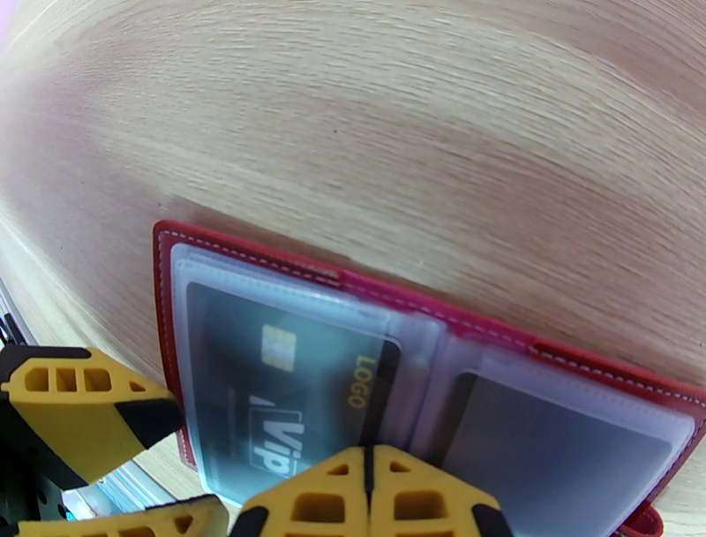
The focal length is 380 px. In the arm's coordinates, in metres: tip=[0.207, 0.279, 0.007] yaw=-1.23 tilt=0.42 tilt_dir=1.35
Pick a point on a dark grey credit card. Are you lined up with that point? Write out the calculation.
Dark grey credit card: at (265, 389)
Going straight down, the gripper lands at: (381, 451)
Error right in the image ≈ -0.029 m
Error up in the image ≈ 0.019 m
Image right, in the arm's axes = (cos(yaw), sin(yaw)) = (cos(-1.23), sin(-1.23)) = (0.334, -0.942)
Image up, in the arm's axes = (-sin(yaw), cos(yaw)) = (0.942, 0.334)
Move = error right × image right + error up × image up = -0.029 × (0.334, -0.942) + 0.019 × (0.942, 0.334) = (0.008, 0.034) m
Target = tip + move = (0.207, 0.279) + (0.008, 0.034) = (0.215, 0.313) m
Distance to move = √(0.008² + 0.034²) = 0.035 m
Lined up (within 0.02 m)? 0.035 ≥ 0.02, so no
